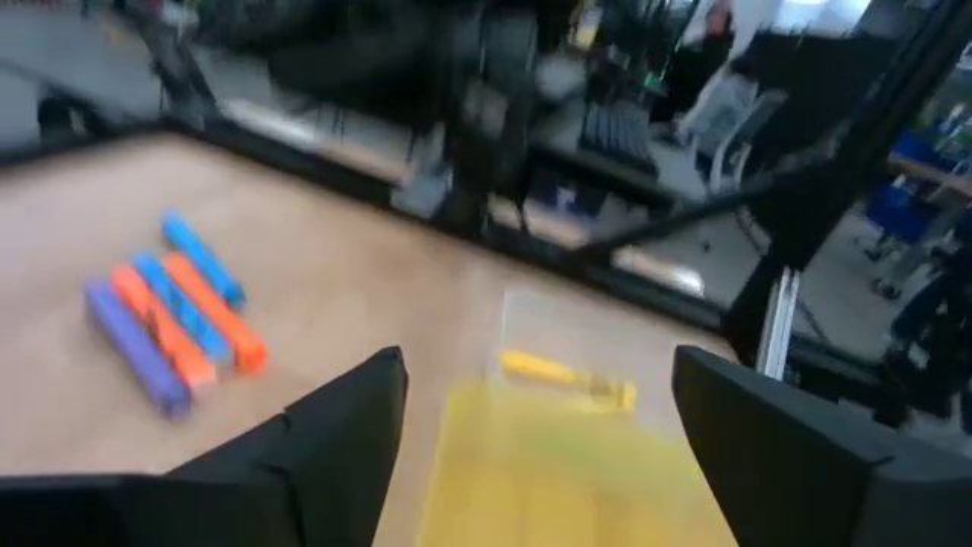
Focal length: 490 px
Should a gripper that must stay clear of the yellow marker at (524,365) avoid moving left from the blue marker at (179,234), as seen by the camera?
no
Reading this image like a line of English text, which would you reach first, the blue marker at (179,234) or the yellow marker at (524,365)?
the blue marker
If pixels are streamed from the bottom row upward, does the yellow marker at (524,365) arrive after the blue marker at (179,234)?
no
